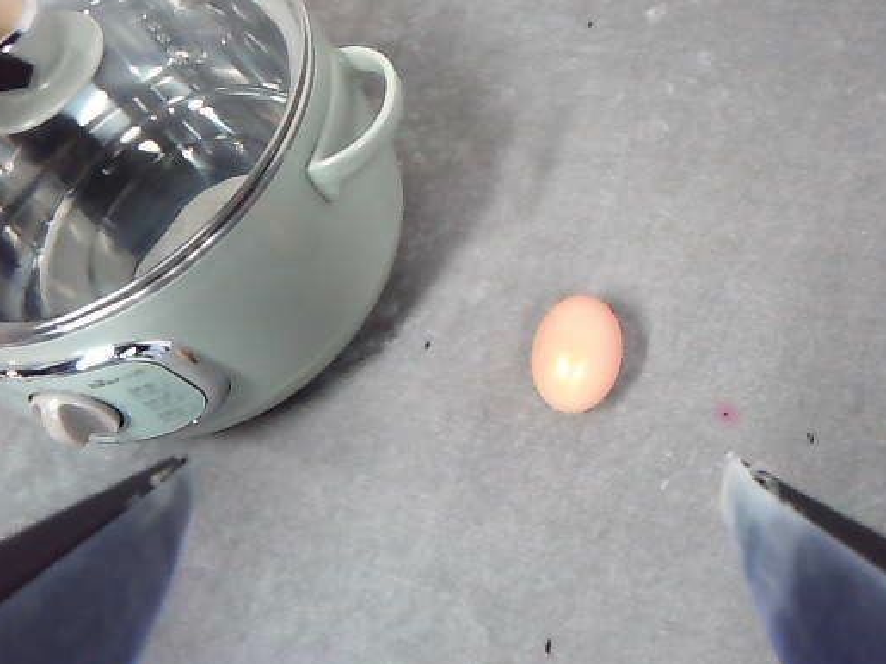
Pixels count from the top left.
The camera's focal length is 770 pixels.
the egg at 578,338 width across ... 4 cm
